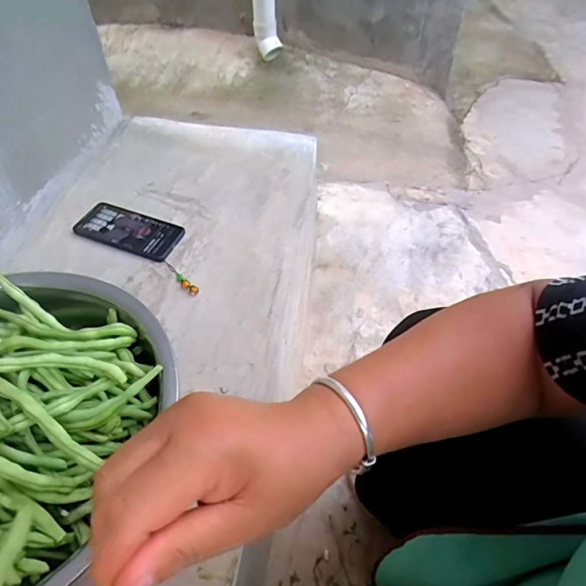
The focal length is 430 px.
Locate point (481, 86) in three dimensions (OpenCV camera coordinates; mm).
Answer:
(870, -954, 2007)

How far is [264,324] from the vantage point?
0.603 m

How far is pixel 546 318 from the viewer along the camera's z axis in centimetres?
28.0

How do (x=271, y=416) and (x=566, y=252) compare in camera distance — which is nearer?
(x=271, y=416)

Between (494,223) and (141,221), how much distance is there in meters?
1.033

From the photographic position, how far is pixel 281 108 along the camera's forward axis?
1606 millimetres

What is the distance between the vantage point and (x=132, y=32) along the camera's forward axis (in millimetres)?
1769

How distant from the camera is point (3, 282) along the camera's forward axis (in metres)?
0.488

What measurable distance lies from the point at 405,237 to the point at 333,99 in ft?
2.645

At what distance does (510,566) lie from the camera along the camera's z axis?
0.339 metres

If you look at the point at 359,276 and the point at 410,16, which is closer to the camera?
the point at 359,276

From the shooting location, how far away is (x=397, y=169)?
1304 millimetres

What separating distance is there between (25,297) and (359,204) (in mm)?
857

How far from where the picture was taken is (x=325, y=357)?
87.9cm

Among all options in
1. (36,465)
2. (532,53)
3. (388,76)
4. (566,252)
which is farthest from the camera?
(532,53)

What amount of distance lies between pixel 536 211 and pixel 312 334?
934 mm

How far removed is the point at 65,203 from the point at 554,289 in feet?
2.494

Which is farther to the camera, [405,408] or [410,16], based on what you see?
[410,16]

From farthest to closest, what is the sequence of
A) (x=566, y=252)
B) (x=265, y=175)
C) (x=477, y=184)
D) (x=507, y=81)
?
1. (x=507, y=81)
2. (x=477, y=184)
3. (x=566, y=252)
4. (x=265, y=175)

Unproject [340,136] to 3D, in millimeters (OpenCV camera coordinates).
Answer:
(162, -533, 1477)

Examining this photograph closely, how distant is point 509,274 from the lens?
1094 mm

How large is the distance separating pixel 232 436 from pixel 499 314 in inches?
8.01

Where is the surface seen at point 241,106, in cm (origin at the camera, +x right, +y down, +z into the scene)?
(-19.1, -69.1, 160.8)
